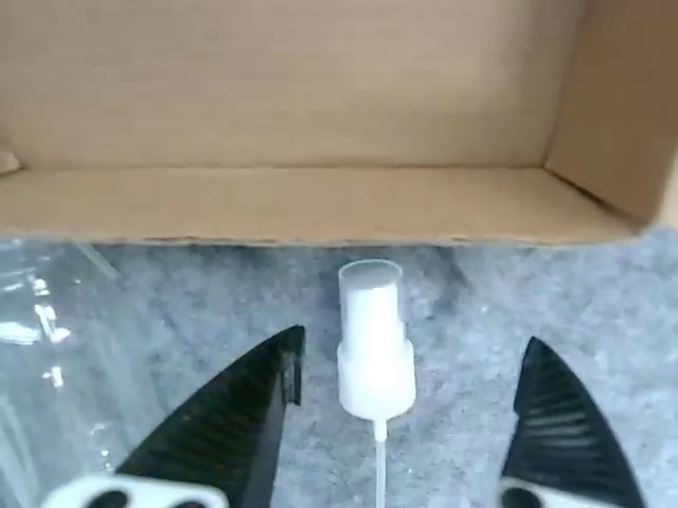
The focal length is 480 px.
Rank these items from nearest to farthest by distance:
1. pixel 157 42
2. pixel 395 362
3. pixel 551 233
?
pixel 551 233
pixel 157 42
pixel 395 362

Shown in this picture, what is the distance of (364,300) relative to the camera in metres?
0.123

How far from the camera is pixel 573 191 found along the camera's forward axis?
0.344 feet

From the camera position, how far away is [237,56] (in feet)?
0.361

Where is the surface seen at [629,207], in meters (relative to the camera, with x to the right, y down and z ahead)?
(0.051, -0.008, 0.087)

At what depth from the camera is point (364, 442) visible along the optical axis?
165 mm

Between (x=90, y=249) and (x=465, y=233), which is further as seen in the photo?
(x=90, y=249)

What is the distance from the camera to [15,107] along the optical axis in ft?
0.380

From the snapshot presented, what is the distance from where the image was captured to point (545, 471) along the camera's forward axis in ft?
0.266

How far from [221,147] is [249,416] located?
0.215 ft

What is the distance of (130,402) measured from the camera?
0.160 m

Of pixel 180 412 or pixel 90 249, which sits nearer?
pixel 180 412

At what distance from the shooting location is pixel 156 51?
11.0 centimetres

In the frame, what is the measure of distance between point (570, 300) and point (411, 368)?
50 mm

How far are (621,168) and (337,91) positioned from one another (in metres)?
0.063

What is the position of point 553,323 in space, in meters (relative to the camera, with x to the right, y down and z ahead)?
(0.059, 0.020, 0.141)

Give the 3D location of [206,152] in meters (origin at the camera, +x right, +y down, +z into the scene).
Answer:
(-0.037, -0.026, 0.121)

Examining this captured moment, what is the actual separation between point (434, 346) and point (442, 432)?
36mm

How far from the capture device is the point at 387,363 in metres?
0.129

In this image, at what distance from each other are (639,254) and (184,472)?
0.404 feet

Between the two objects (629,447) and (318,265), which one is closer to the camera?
(318,265)

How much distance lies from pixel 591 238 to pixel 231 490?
0.246 feet

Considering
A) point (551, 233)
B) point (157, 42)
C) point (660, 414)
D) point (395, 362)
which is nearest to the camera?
point (551, 233)
